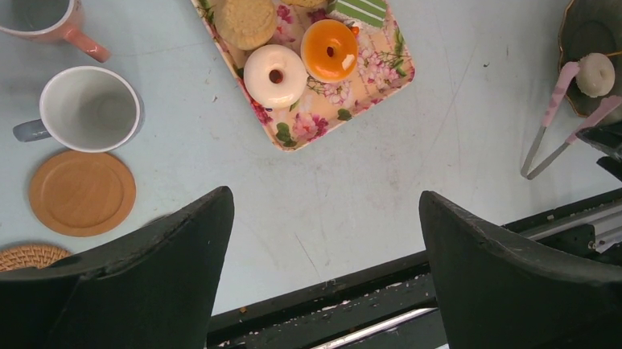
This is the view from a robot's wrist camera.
> Hit the orange round coaster @ (x=81, y=190) from its left side, as seen in the image: would it move toward the picture's middle?
yes
> Taking min over x of the image's centre point and the orange round coaster @ (x=81, y=190), which would be picked, the object or the centre?
the object
